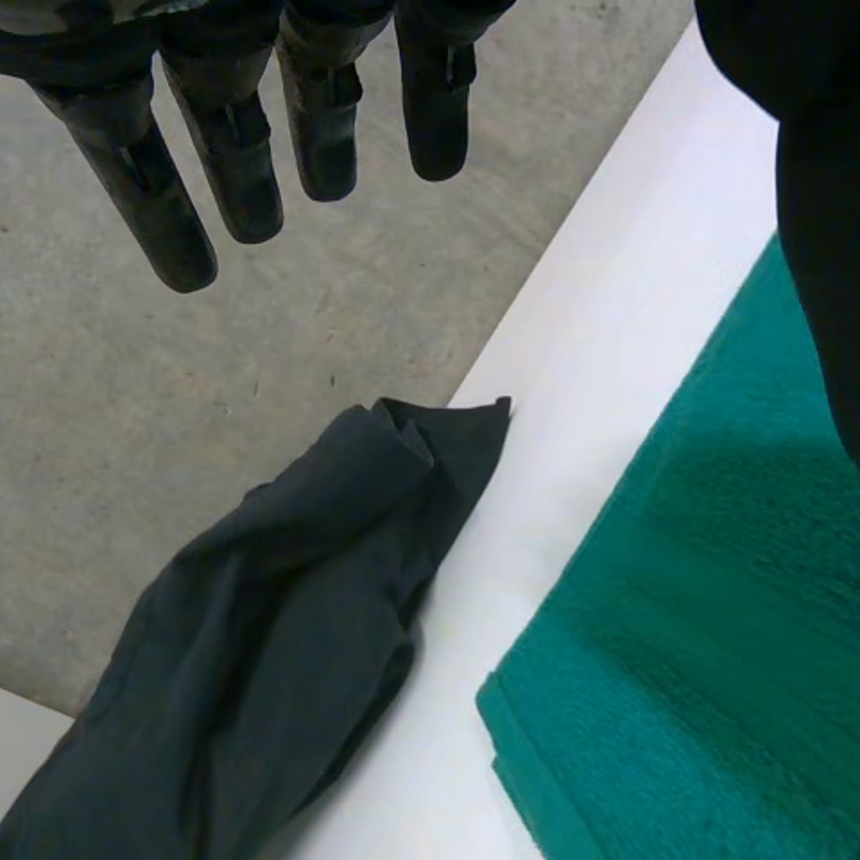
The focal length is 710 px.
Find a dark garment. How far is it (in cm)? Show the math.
Pixel: (266, 653)
Edges: (160, 577), (381, 714)
Size in pixels = √((381 − 160)² + (714 − 577)²) = 260 px
Physical size ≈ 14.1 cm
Distance = focal length × physical size ÷ size in pixels = 710 × 14.1 ÷ 260 = 38.5 cm
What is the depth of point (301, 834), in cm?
38.1
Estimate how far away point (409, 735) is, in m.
0.345
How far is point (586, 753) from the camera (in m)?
0.221
